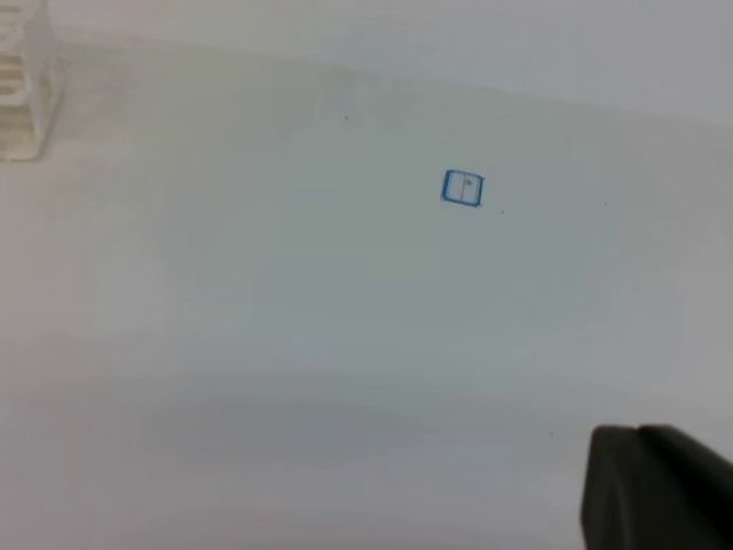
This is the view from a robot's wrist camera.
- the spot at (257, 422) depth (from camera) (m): 0.255
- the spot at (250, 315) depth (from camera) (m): 0.294
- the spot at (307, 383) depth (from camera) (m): 0.271
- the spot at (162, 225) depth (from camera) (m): 0.330
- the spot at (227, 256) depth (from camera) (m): 0.320
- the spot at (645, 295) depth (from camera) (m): 0.339
